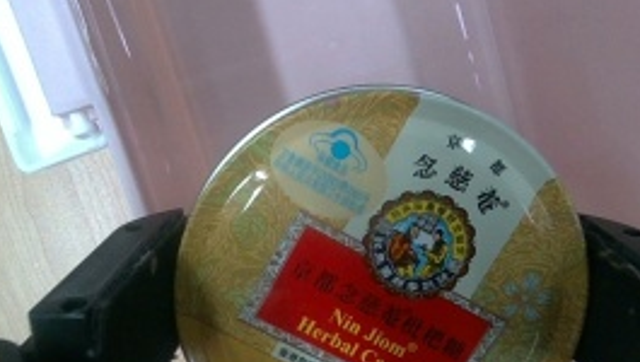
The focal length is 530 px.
- Which sits in front relative to the camera, the round gold candy tin at [382, 283] or the white latch at [35, 66]?
- The round gold candy tin
- Which sits in front relative to the camera, pixel [414, 42] or pixel [148, 187]?
- Pixel [148, 187]
- Which sits in front relative to the camera, pixel [194, 261] or pixel [51, 242]?
- Pixel [194, 261]
- Which sits in front relative to the camera, pixel [6, 257] or pixel [61, 351]?
- Pixel [61, 351]
- What distance is pixel [532, 42] from the camera at?
- 22.7 centimetres
- What's the straight distance from the white latch at [35, 66] over to the round gold candy tin at [382, 283]?
- 7.9 centimetres
